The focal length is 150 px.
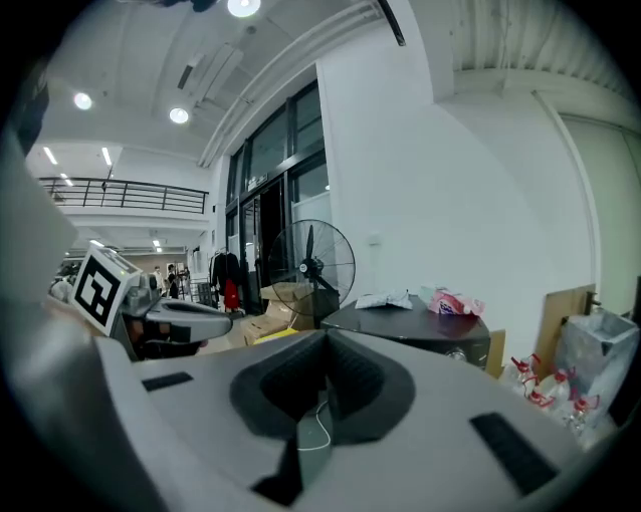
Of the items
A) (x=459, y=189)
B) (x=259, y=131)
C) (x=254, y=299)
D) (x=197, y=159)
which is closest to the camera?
(x=459, y=189)

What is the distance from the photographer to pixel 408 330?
0.422 m

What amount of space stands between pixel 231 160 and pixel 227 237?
2.593 metres

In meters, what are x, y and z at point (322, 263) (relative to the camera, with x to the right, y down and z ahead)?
(0.012, 0.061, 1.221)

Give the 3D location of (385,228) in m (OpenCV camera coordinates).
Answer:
(0.522, -0.223, 1.154)

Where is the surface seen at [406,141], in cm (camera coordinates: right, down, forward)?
(71.6, -96.7, 98.2)

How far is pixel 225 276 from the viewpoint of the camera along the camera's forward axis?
2.865 meters

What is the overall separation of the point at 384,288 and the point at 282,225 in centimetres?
172.2

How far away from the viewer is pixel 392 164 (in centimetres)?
108.1

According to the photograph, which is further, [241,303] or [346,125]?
[241,303]

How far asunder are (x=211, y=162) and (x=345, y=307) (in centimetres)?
646.9

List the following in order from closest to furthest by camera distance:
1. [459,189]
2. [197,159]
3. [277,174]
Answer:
[459,189] < [277,174] < [197,159]

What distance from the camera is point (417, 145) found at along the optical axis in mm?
934

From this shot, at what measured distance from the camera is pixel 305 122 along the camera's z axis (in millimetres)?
2252

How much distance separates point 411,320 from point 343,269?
695 mm

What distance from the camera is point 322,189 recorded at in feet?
6.559

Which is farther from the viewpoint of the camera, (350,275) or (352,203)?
(352,203)

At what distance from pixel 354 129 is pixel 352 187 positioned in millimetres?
665

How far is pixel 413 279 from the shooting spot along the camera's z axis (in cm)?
102.5

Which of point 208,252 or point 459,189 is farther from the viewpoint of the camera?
point 208,252

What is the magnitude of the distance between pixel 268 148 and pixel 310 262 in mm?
3210

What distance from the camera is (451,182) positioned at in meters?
0.821

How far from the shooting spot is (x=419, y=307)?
1.916 feet
